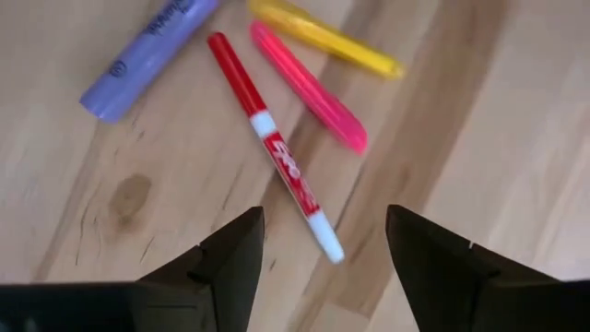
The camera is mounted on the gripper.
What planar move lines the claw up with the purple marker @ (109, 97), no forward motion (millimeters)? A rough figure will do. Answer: Left by 102 mm, then up by 36 mm
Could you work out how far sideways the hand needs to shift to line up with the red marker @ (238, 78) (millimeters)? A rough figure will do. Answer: Left by 42 mm
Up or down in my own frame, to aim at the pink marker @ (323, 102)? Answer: Up
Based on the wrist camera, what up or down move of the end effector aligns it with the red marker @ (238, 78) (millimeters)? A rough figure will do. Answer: Up by 43 mm
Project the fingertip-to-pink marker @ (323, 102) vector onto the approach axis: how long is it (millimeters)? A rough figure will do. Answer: 65 mm
